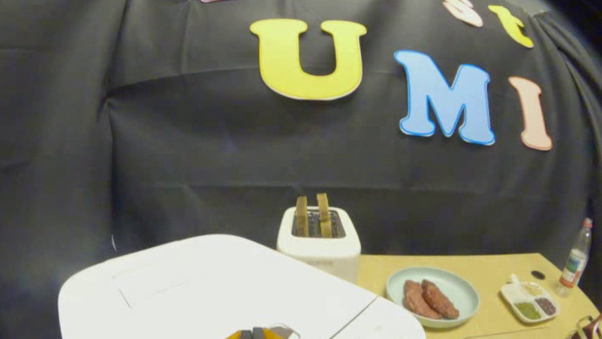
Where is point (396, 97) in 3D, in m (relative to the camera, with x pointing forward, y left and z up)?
(0.745, -0.288, 0.248)

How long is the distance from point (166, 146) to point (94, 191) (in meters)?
0.32

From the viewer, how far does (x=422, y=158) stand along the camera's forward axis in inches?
29.05

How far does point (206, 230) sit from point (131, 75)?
68.3cm

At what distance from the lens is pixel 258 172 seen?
2.505ft

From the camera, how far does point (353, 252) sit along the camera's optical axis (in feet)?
1.30

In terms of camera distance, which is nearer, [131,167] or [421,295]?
[421,295]

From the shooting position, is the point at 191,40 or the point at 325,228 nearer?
the point at 325,228

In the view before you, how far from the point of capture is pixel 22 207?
42.9 centimetres

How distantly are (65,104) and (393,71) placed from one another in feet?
3.33

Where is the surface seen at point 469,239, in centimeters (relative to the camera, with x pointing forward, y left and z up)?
(71.2, -54.6, -21.3)

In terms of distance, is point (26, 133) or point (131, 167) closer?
point (26, 133)

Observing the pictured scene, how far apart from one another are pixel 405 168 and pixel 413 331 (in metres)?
0.64

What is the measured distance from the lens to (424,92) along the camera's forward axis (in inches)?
29.29

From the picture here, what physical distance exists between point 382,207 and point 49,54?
1.16 meters

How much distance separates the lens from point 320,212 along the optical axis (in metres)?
0.51

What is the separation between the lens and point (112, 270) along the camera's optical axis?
223 mm

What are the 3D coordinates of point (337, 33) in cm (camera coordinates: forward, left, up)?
(74.0, -13.5, 48.2)

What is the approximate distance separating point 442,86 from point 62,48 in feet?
3.96

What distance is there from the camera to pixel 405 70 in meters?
0.74

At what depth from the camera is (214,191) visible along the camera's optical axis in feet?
2.52
